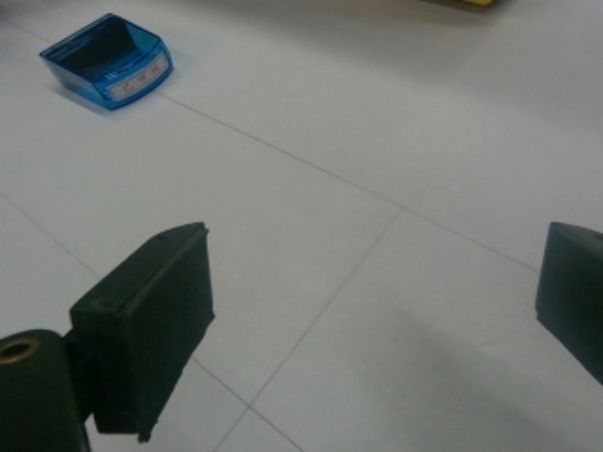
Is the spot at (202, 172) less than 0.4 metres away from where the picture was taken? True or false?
true
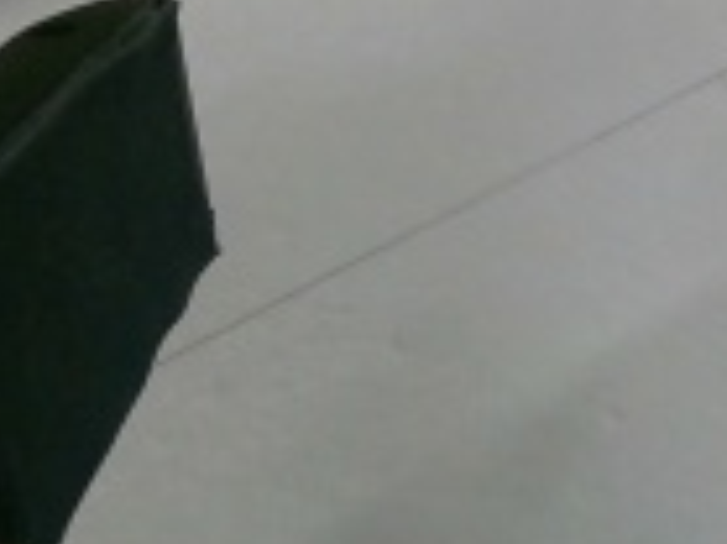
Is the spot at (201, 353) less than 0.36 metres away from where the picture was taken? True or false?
true
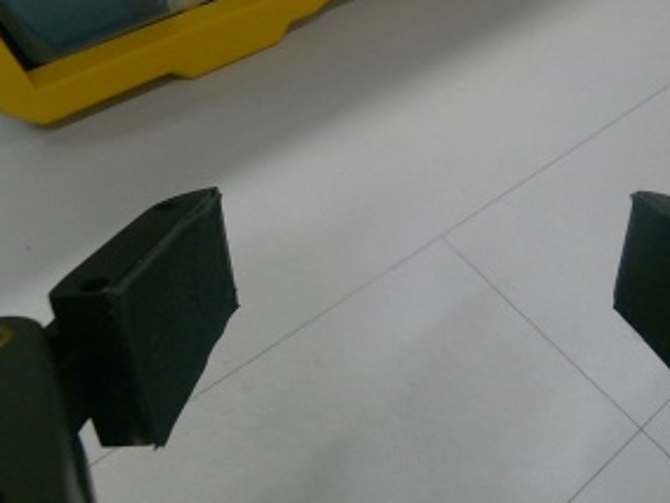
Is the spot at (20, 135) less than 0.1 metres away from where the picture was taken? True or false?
false
